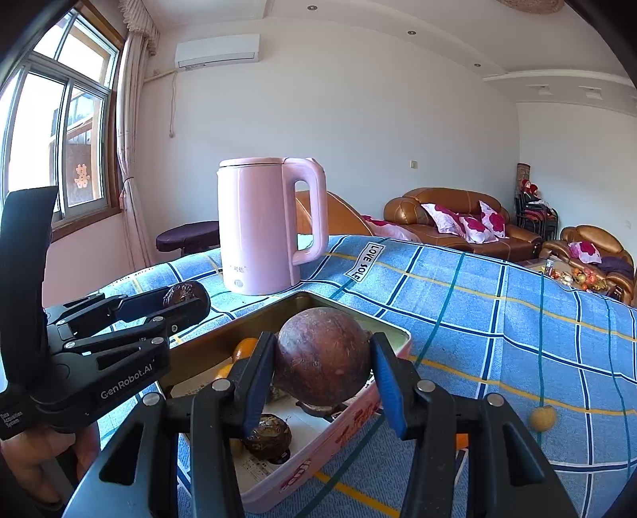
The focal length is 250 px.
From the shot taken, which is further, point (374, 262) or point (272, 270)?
point (374, 262)

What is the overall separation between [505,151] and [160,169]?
15.259 feet

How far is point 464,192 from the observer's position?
2530 millimetres

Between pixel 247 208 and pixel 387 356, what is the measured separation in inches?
12.44

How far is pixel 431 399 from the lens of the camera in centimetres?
6.5

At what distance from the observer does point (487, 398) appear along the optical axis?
0.061m

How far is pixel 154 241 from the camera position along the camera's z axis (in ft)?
6.372

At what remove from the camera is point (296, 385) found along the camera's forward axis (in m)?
0.098

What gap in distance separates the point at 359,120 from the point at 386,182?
72.8 centimetres

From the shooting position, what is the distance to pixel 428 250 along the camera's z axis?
40.1cm

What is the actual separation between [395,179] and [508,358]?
258.7cm

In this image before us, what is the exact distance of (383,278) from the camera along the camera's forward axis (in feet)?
1.241

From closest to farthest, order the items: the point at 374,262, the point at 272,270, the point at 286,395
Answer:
1. the point at 286,395
2. the point at 272,270
3. the point at 374,262

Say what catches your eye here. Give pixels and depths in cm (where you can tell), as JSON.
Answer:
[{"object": "blue checked tabletop", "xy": [498, 319], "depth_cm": 26.6}, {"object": "larger round brown fruit", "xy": [323, 355], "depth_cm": 9.7}, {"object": "small yellow fruit", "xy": [542, 418]}]

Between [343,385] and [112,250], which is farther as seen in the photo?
[112,250]

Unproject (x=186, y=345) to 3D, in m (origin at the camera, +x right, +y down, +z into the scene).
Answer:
(-0.126, 0.066, 0.195)

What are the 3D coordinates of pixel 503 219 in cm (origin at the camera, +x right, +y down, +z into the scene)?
(231.4, -69.9, 243.3)

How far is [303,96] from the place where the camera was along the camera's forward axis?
189.2 centimetres
